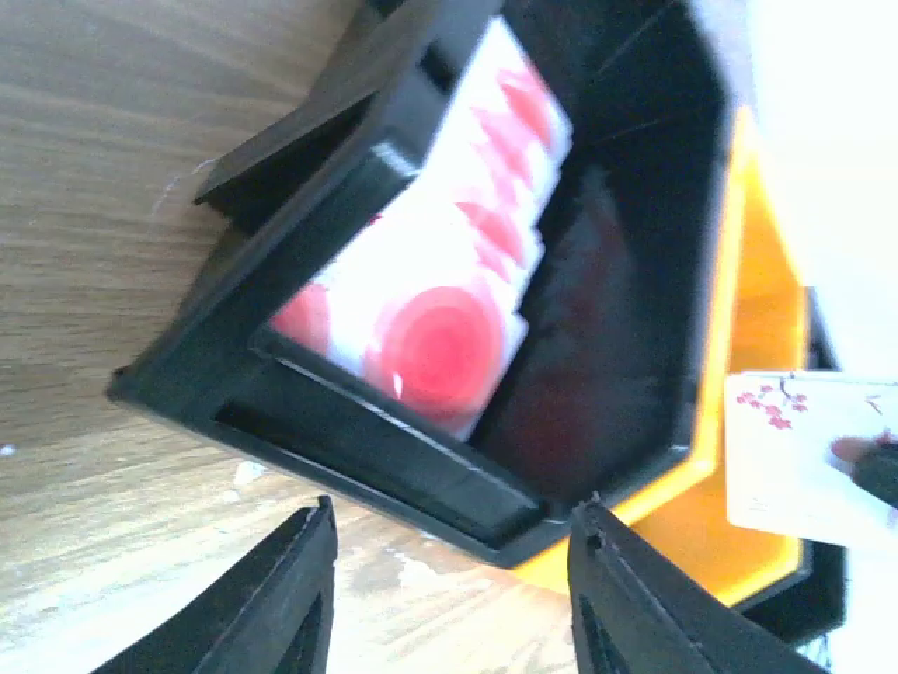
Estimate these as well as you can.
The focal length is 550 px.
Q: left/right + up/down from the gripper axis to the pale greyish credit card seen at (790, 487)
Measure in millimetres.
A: 113 millimetres right / 49 millimetres down
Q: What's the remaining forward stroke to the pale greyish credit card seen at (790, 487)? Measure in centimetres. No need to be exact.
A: 7 centimetres
